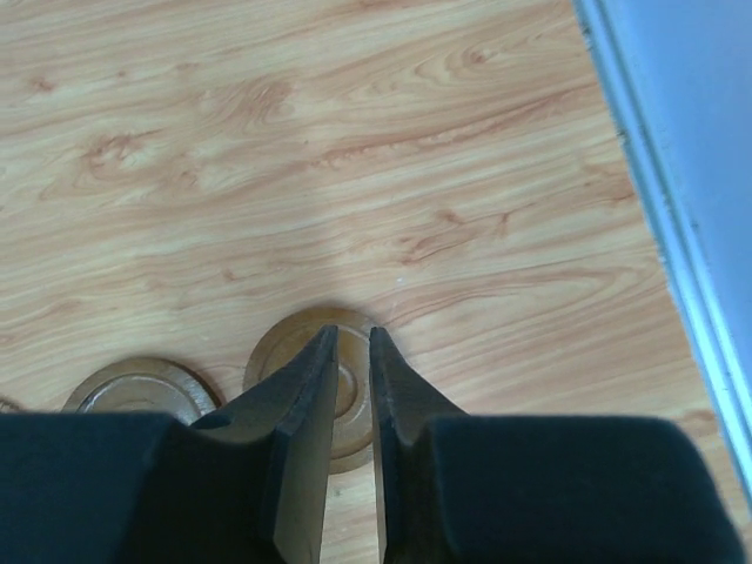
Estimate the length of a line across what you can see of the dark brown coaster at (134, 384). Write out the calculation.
Real span: about 8.6 cm
Opposite edges: (84, 381), (210, 395)
Apparent span = sqrt((210 - 84)^2 + (395 - 381)^2) = 127 px
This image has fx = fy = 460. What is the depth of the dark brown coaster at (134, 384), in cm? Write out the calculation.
Depth = focal length * real span / apparent span = 460 * 8.6 / 127 = 31.1 cm
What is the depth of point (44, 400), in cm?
30.6
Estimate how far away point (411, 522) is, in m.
0.049
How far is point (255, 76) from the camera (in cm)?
33.4
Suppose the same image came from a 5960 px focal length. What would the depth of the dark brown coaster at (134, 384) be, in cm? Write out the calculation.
Depth = focal length * real span / apparent span = 5960 * 8.6 / 127 = 403.6 cm
